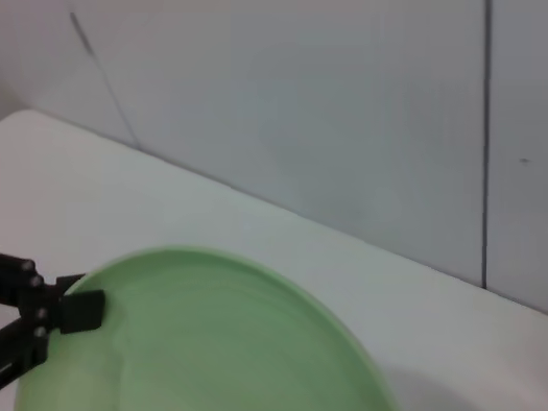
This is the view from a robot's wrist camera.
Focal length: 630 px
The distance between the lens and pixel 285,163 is fifty-four centimetres.
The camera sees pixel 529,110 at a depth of thirty-five centimetres.
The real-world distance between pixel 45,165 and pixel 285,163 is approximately thirty-two centimetres.
